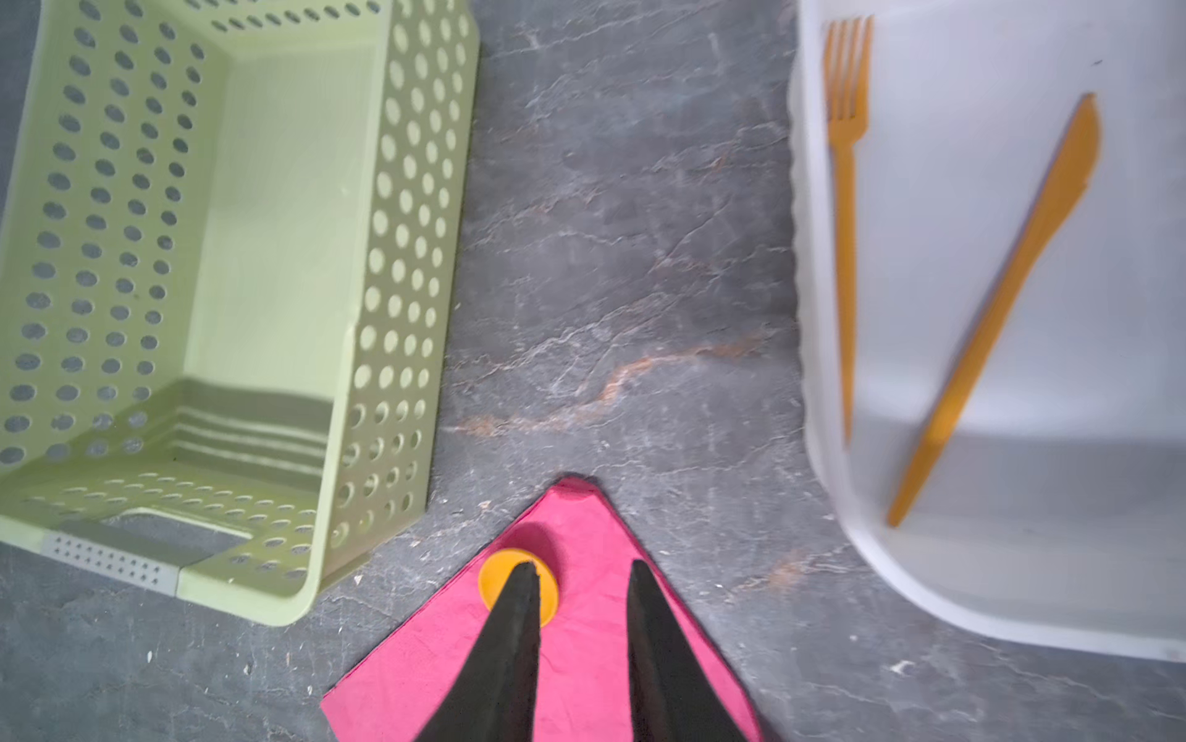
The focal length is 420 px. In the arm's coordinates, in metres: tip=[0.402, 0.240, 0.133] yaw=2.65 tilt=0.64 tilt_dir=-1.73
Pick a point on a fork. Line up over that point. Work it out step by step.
Fork: pixel (850, 34)
Spot straight below the gripper: (633, 494)
Offset right in the image ≈ 0.105 m
Offset up in the image ≈ 0.198 m
Image right, in the arm's axes = (cos(yaw), sin(yaw)) = (cos(2.65), sin(2.65)) = (-0.882, 0.472)
Image up, in the arm's axes = (-sin(yaw), cos(yaw)) = (-0.472, -0.882)
Move = offset right · image right + offset up · image up = 0.105 · (-0.882, 0.472) + 0.198 · (-0.472, -0.882) = (-0.186, -0.125) m
Goal = tip + move = (0.402, 0.240) + (-0.186, -0.125) = (0.216, 0.115) m
Distance to move = √((-0.186)² + (-0.125)²) = 0.224 m
Already lined up (within 0.02 m)? 0.224 ≥ 0.02, so no
